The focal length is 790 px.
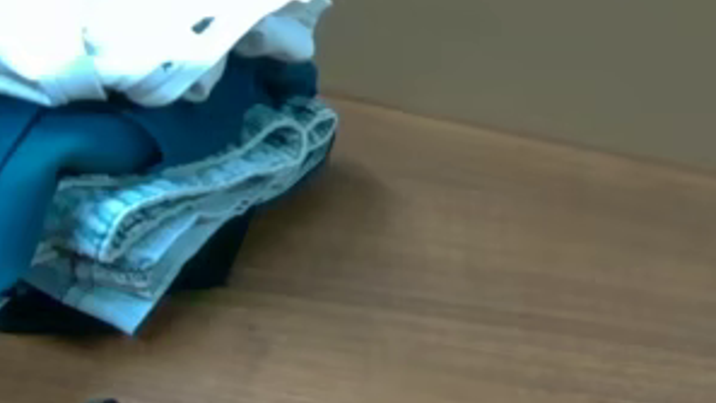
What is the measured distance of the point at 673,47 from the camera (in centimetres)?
55.9

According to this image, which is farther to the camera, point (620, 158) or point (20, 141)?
point (620, 158)

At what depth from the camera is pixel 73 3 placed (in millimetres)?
352

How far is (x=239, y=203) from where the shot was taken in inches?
16.83

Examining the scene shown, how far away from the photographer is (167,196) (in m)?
0.37

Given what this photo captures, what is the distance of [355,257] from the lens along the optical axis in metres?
0.47

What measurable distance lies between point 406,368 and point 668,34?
336 mm

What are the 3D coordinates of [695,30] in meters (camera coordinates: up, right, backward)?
(0.129, 0.252, -0.549)

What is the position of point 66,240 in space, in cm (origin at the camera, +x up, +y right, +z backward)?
(-1.5, -11.8, -35.7)

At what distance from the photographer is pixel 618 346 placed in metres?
0.42

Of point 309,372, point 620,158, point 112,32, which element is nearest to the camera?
point 112,32

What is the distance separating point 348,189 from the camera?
1.723 ft

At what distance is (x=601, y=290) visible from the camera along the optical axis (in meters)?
0.46

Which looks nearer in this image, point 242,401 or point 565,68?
point 242,401

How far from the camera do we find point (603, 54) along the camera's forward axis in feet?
1.88

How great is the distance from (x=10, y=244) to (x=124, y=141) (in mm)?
61

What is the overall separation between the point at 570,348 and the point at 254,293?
6.67 inches

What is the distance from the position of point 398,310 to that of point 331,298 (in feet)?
0.12

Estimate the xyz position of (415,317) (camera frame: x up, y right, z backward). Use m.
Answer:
(-0.062, 0.032, -0.425)

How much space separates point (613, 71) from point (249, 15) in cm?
32.3

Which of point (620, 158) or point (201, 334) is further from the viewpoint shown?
point (620, 158)

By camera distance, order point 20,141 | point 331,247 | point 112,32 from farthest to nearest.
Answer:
point 331,247 → point 112,32 → point 20,141

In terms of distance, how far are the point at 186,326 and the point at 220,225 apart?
0.05 meters
